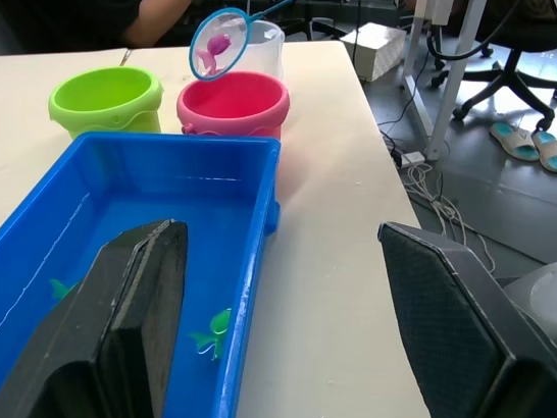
Query: From the camera, how far is the spot at column 313, row 372?
Result: around 0.281 meters
Query: What's the depth of the spot at column 294, row 257 in this frame?
Result: around 0.361 meters
Query: Which would the camera see as farther away: the spot at column 357, row 378 or the spot at column 340, row 174?
Result: the spot at column 340, row 174
Query: Along the viewing direction, how far away is the spot at column 276, row 413?
Result: around 0.260 meters
